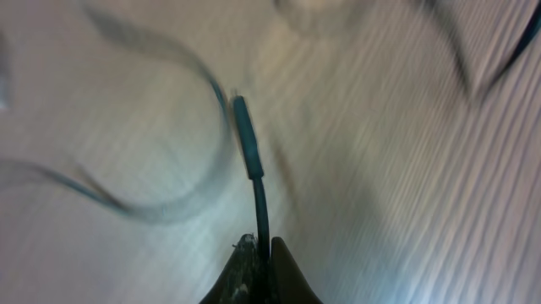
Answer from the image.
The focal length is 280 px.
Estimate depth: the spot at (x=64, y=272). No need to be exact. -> 0.20 metres.
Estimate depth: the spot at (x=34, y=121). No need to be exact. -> 0.22 metres.
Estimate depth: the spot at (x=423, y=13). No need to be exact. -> 0.24 metres.
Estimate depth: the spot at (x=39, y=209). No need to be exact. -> 0.21 metres.
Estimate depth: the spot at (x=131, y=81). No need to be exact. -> 0.23 metres.
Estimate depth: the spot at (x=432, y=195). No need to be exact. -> 0.21 metres.
